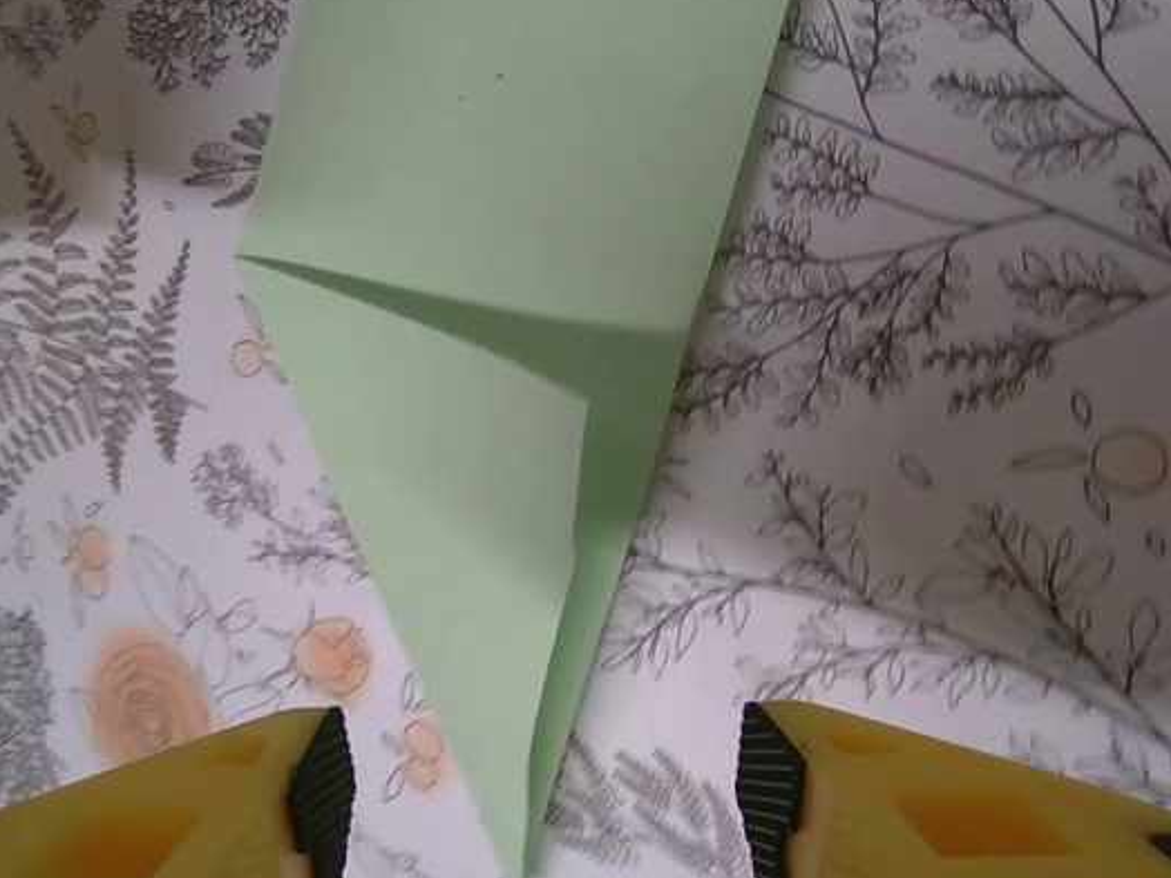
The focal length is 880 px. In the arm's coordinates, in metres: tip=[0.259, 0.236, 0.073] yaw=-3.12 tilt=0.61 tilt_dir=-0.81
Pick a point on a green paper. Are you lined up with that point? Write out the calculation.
Green paper: at (526, 77)
Spot straight below the gripper: (695, 619)
Error right in the image ≈ -0.028 m
Error up in the image ≈ 0.097 m
Image right, in the arm's axes = (cos(yaw), sin(yaw)) = (cos(-3.12), sin(-3.12)) = (-1.000, -0.022)
Image up, in the arm's axes = (-sin(yaw), cos(yaw)) = (0.022, -1.000)
Move = error right × image right + error up × image up = -0.028 × (-1.000, -0.022) + 0.097 × (0.022, -1.000) = (0.030, -0.096) m
New position = tip + move = (0.259, 0.236) + (0.030, -0.096) = (0.289, 0.140) m
Length of the move = √(0.030² + (-0.096)²) = 0.101 m
Lined up (within 0.02 m)? 0.101 ≥ 0.02, so no
